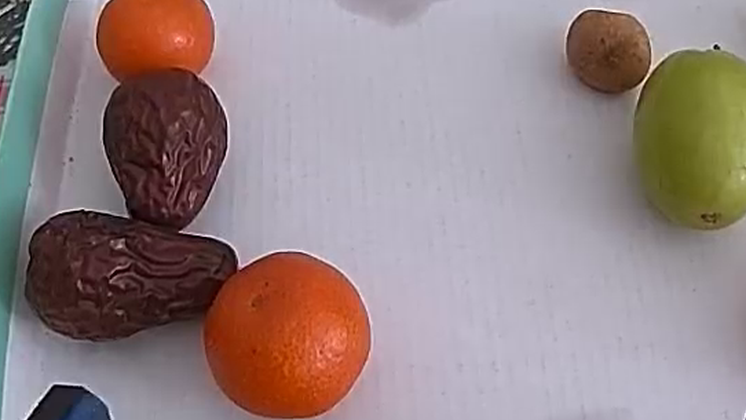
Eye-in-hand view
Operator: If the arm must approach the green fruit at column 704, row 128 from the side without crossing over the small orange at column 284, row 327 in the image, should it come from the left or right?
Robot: right
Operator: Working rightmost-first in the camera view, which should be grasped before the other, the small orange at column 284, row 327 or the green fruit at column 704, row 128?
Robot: the green fruit
